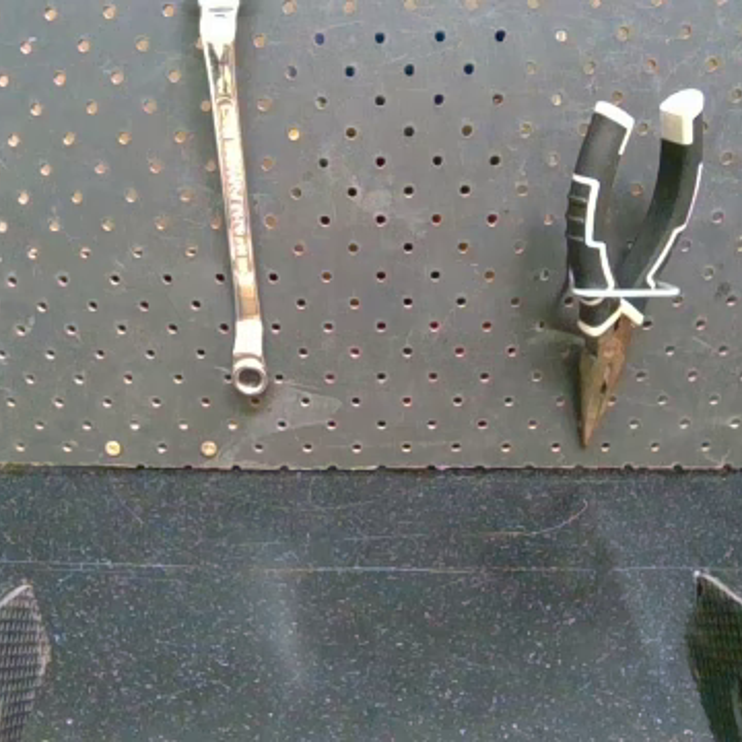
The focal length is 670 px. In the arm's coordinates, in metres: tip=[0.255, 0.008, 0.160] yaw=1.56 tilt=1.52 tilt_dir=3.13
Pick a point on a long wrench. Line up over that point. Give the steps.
Long wrench: at (235, 207)
Spot straight below the gripper: below the image
Error right in the image ≈ -0.068 m
Error up in the image ≈ 0.235 m
Image right, in the arm's axes = (cos(yaw), sin(yaw)) = (cos(1.56), sin(1.56)) = (0.011, 1.000)
Image up, in the arm's axes = (-sin(yaw), cos(yaw)) = (-1.000, 0.011)
Move = error right × image right + error up × image up = -0.068 × (0.011, 1.000) + 0.235 × (-1.000, 0.011) = (-0.236, -0.065) m
Target = tip + move = (0.255, 0.008) + (-0.236, -0.065) = (0.019, -0.057) m
Length of the move = √((-0.236)² + (-0.065)²) = 0.245 m
Already lined up (within 0.02 m)? 0.245 ≥ 0.02, so no
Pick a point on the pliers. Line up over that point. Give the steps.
Pliers: at (621, 248)
Spot straight below the gripper: below the image
Error right in the image ≈ 0.113 m
Error up in the image ≈ 0.244 m
Image right, in the arm's axes = (cos(yaw), sin(yaw)) = (cos(1.56), sin(1.56)) = (0.011, 1.000)
Image up, in the arm's axes = (-sin(yaw), cos(yaw)) = (-1.000, 0.011)
Move = error right × image right + error up × image up = 0.113 × (0.011, 1.000) + 0.244 × (-1.000, 0.011) = (-0.243, 0.116) m
Target = tip + move = (0.255, 0.008) + (-0.243, 0.116) = (0.012, 0.124) m
Length of the move = √((-0.243)² + 0.116²) = 0.269 m
Already lined up (within 0.02 m)? 0.269 ≥ 0.02, so no
